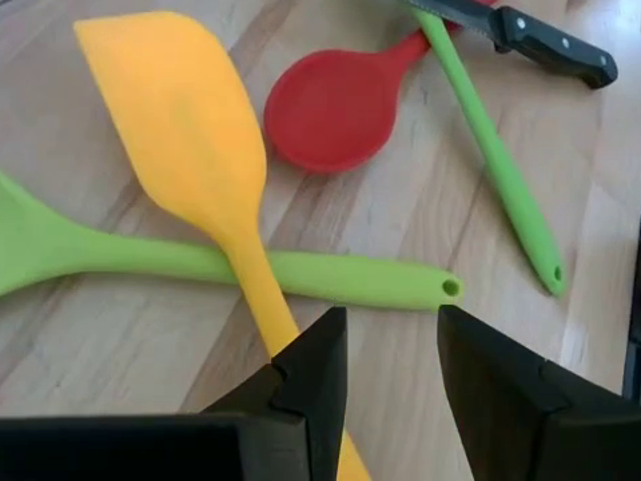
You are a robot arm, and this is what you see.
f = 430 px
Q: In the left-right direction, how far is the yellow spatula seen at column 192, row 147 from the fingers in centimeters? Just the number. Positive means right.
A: -5.5
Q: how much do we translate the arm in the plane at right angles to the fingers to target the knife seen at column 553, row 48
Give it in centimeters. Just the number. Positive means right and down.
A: (9.4, -7.5)
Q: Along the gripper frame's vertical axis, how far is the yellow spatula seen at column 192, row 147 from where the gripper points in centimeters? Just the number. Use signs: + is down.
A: -3.9
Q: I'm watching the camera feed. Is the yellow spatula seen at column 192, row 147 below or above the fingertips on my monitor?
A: above
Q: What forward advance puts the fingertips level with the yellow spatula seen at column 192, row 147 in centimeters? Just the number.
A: 2.8
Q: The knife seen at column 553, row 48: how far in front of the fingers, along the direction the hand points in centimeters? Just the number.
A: 14.5
